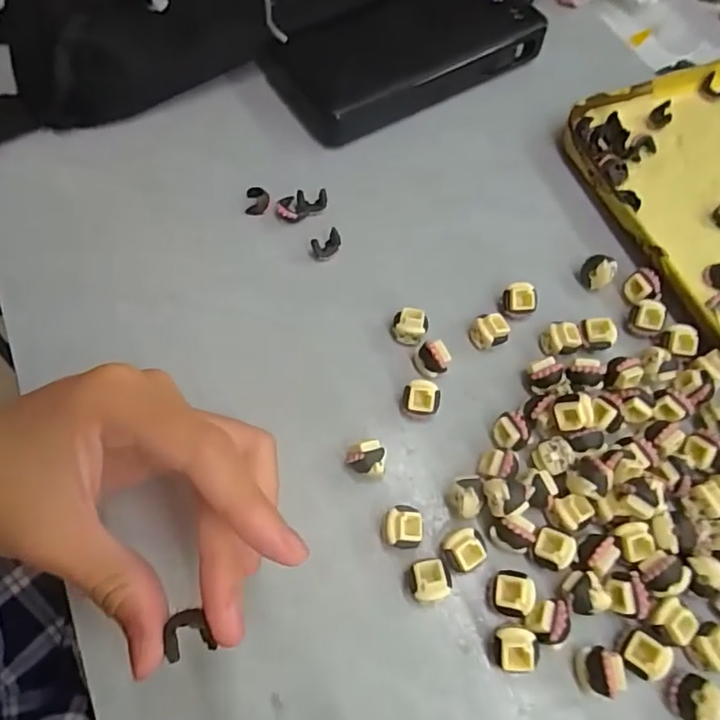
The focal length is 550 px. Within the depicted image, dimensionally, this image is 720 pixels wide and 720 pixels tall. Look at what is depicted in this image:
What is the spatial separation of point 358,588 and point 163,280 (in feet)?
0.554

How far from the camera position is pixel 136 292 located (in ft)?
0.872

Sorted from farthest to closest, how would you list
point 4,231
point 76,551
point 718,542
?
point 4,231 > point 718,542 > point 76,551

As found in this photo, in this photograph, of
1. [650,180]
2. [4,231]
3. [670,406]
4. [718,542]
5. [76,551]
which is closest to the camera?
[76,551]

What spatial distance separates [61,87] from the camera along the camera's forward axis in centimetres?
29.8

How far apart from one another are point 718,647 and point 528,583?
70mm

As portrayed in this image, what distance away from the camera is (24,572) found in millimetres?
380

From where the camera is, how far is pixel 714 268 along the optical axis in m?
0.275

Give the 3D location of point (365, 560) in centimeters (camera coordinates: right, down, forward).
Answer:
(0.2, 8.1, 22.0)

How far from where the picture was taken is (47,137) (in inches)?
12.24

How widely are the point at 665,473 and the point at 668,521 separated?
0.019m

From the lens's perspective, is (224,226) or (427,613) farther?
(224,226)

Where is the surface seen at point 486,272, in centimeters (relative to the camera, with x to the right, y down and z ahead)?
(6.5, -4.5, 28.1)

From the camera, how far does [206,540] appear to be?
0.164m

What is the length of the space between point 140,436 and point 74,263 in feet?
0.494

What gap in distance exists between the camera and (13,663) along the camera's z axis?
360mm

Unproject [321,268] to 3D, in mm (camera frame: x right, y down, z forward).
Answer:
(-20, -46, 276)

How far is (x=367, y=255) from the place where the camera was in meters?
0.280

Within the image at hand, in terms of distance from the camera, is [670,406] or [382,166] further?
[382,166]

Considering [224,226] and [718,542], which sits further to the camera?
[224,226]

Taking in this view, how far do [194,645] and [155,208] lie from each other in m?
0.211

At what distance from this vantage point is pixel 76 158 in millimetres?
304
